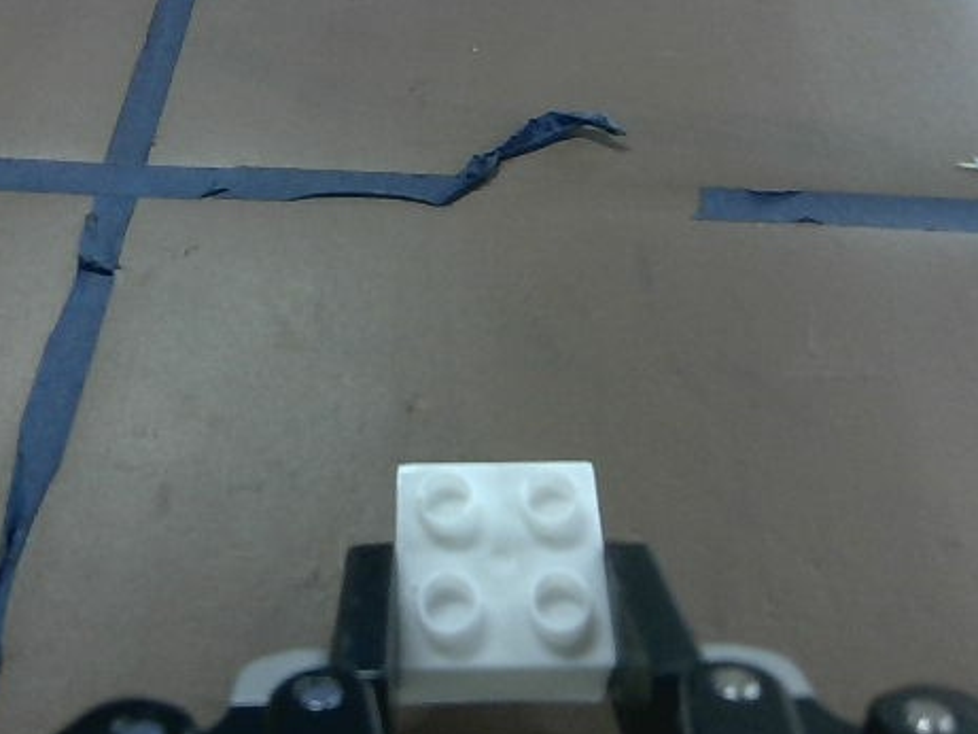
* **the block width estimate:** 3.1cm
